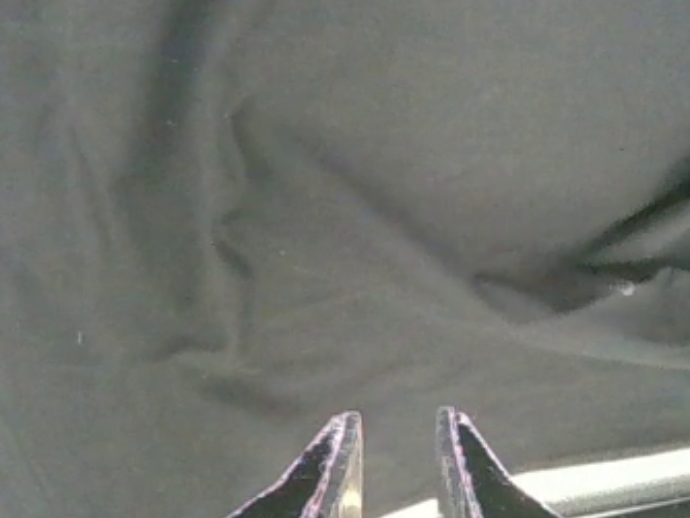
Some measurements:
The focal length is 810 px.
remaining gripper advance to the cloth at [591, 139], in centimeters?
Approximately 21.7 centimeters.
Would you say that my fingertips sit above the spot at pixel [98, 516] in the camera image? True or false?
True.
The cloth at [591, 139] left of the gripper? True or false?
False.
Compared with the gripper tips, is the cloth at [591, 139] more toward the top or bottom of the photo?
Top.
